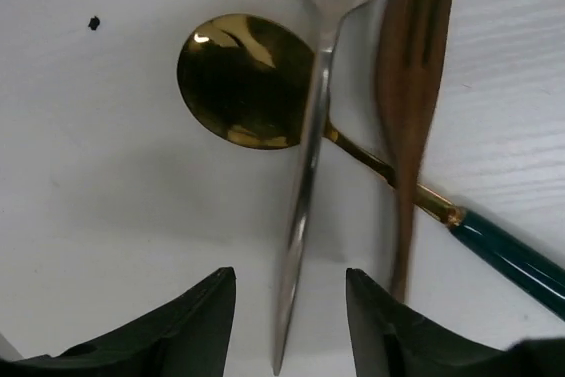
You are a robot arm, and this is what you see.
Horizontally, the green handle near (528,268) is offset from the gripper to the right.
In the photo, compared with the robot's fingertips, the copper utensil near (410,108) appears higher.
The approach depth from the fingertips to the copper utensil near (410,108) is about 2 centimeters.
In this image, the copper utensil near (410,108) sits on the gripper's right.
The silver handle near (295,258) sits 16 centimeters from the camera.
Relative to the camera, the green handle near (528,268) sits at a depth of 14 centimeters.
